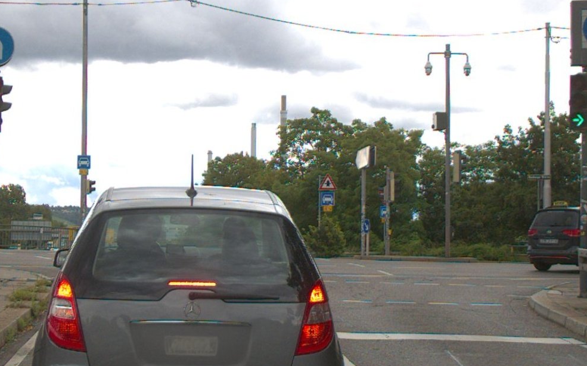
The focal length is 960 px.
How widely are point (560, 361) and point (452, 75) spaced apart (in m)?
21.2

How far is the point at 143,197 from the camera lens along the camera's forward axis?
5.24 metres

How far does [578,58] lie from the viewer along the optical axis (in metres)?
16.0

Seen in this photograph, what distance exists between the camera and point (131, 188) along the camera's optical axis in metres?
5.61

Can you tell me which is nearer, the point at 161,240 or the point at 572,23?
the point at 161,240

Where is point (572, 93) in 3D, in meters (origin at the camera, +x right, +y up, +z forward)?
(4.47, 1.38, 15.96)

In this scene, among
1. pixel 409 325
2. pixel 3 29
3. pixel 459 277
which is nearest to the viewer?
pixel 409 325

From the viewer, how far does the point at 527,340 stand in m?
11.4

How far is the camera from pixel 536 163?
50.5 meters

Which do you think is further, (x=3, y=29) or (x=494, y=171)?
(x=494, y=171)

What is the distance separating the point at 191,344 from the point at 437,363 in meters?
5.01

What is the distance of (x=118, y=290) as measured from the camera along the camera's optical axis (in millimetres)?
5047

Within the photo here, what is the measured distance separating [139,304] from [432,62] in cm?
2600

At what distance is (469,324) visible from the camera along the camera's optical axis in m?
12.7

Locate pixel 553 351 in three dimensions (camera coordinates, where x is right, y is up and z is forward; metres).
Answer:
(2.76, -1.72, 10.56)

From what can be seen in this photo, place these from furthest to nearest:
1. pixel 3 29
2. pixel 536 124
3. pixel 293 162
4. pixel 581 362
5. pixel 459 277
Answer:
1. pixel 293 162
2. pixel 536 124
3. pixel 459 277
4. pixel 3 29
5. pixel 581 362

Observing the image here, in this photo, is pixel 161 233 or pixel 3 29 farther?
pixel 3 29

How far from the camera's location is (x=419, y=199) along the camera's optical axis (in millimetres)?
54999

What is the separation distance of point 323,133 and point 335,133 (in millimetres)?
1064

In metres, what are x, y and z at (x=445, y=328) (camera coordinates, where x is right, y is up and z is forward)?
(1.90, -1.74, 12.31)

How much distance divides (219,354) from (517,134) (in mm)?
49157

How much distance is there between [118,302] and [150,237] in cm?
139

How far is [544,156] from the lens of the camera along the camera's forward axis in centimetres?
5047
